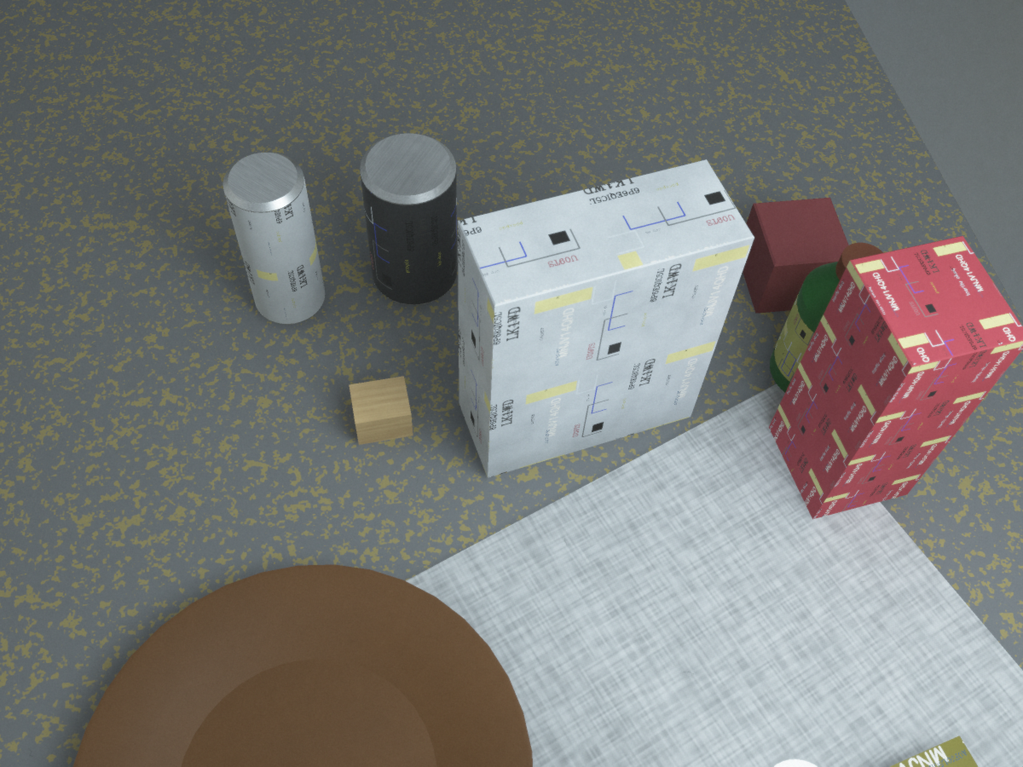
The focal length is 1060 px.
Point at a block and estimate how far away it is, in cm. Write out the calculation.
Pixel: (381, 410)
Edge pixels: (376, 380), (386, 439)
Span in pixels = √((386 − 376)² + (439 − 380)²) = 60 px
Real span ≈ 4.2 cm
Distance = focal length × real span ÷ span in pixels = 1060 × 4.2 ÷ 60 = 74.2 cm
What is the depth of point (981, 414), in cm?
78.0
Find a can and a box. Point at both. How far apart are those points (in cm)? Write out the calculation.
Can: pixel (411, 217), depth ≈ 72.4 cm
Box: pixel (892, 373), depth ≈ 58.4 cm
Difference in the image plane ≈ 29.9 cm
Depth difference = 72.4 − 58.4 = 14.0 cm
Total distance = √(difference in the image plane² + depth difference²) = √(29.9² + 14.0²) = 33.0 cm
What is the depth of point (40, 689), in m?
0.648
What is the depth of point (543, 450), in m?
0.731
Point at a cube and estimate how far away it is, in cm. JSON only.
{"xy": [789, 249], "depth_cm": 77.9}
